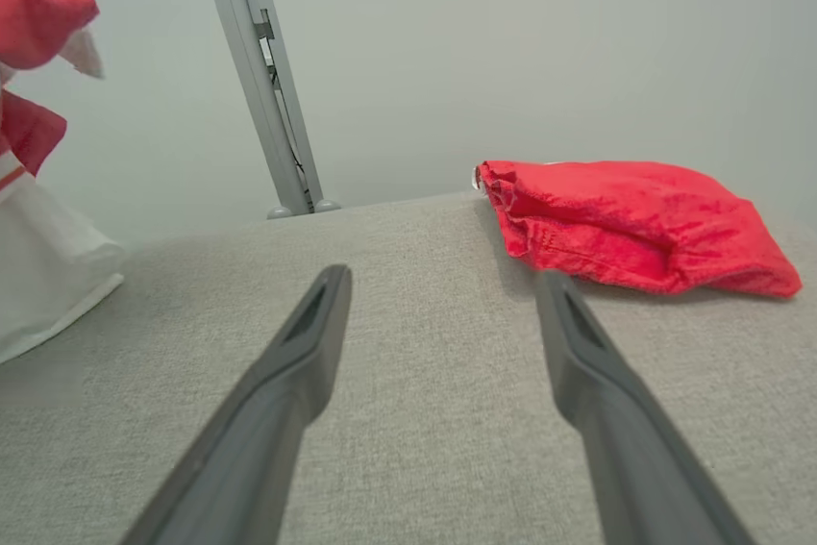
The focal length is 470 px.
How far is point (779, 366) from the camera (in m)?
0.211
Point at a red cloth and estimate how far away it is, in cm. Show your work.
Location: (636, 225)
Edges: (499, 224), (767, 230)
Apparent size = √((767 - 499)² + (230 - 224)²) = 268 px
Real size ≈ 15.0 cm
Depth = focal length · real size / apparent size = 470 · 15.0 / 268 = 26.3 cm
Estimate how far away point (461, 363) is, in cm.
22.6
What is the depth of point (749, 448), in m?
0.178
